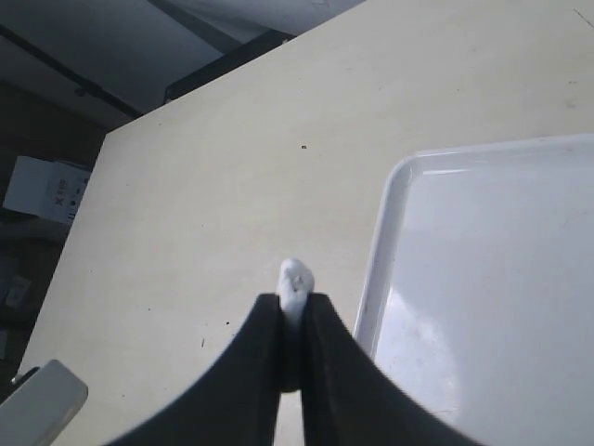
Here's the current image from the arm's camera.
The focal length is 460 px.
Q1. Is the tray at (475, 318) left or right of the robot hand? Use a full sentence.
A1. With the gripper as reference, the tray sits to the right.

Q2. Does the TCP fall short of the tray after 80 millimetres along its heading? Reply YES or NO.
A2. YES

